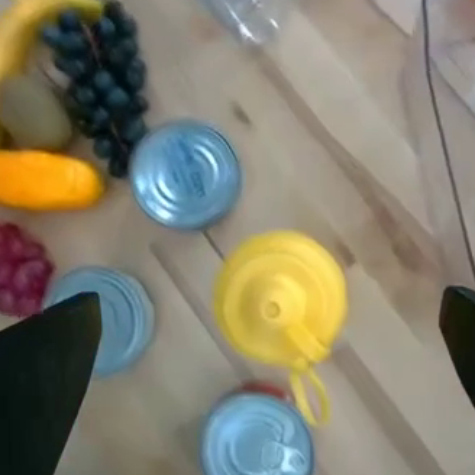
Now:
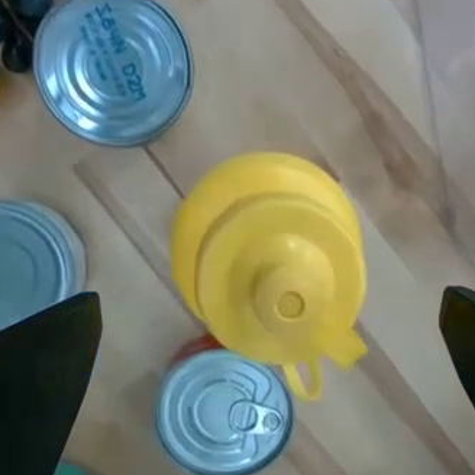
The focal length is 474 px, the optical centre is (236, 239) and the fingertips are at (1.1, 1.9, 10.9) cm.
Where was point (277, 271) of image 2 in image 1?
[269, 294]
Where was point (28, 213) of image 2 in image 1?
[115, 277]
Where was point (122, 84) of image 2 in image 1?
[190, 186]
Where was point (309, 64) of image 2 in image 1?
[331, 172]
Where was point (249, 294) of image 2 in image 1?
[250, 307]
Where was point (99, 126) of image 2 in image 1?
[171, 215]
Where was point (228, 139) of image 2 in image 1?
[267, 227]
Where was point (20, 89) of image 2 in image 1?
[119, 188]
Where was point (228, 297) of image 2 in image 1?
[238, 310]
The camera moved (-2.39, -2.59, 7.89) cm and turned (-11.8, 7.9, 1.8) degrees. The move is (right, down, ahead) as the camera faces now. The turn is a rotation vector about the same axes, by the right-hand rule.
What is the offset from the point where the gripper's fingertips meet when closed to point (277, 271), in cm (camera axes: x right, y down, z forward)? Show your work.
In image 1: (269, 294)
Lens distortion: small
Corrected for the turn = (269, 294) rotated by (11.8, -7.9, -1.8) degrees = (203, 196)
Disparity in y = 196 - 271 = -75 px
Pixels from centre = 196 - 239 = -43 px
Depth = (focal length * move down - pixels from centre * move ahead) / disparity = (474 * (-2.59) - (-43) * 7.89) / (-75) = (-1227.66 - (-339.27)) / (-75) = -888.39 / (-75) = 11.8 cm
Right of the camera = (x - centre x) * depth / focal length = (277 - 236) * 11.8 / 474 = 1.0 cm
Down from the camera = (y - centre y) * depth / focal length = (271 - 239) * 11.8 / 474 = 0.8 cm
From the fingertips = (right, down, depth) - fingertips = (1.0, 0.8, 11.8) - (1.1, 1.9, 10.9) = (-0.1, -1.1, 0.9) cm
Would the fingertips close on that exact spot? maybe
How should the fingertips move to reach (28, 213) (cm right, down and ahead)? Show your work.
In image 1: (115, 277)
Lens distortion: small
Corrected for the turn = (115, 277) rotated by (11.8, -7.9, -1.8) degrees = (41, 183)
Disparity in y = 183 - 213 = -30 px
Pixels from centre = 183 - 239 = -56 px
Depth = (focal length * move down - pixels from centre * move ahead) / disparity = (474 * (-2.59) - (-56) * 7.89) / (-30) = (-1227.66 - (-441.84)) / (-30) = -785.82 / (-30) = 26.2 cm
Right of the camera = (x - centre x) * depth / focal length = (28 - 236) * 26.2 / 474 = -11.5 cm
Down from the camera = (y - centre y) * depth / focal length = (213 - 239) * 26.2 / 474 = -1.4 cm
From the fingertips = (right, down, depth) - fingertips = (-11.5, -1.4, 26.2) - (1.1, 1.9, 10.9) = (-12.6, -3.3, 15.3) cm
Would the fingertips close on that exact spot? no
